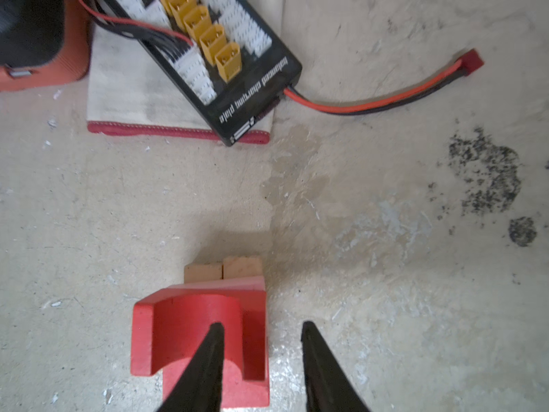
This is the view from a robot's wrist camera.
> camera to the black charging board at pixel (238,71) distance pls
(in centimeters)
14.7 centimeters
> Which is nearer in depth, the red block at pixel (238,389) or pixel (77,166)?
the red block at pixel (238,389)
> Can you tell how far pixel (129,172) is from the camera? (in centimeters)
16.5 centimeters
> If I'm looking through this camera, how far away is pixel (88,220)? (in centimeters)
16.2 centimeters
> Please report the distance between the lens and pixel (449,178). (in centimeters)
16.8 centimeters
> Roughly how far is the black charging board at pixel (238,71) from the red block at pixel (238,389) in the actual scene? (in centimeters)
17.6 centimeters
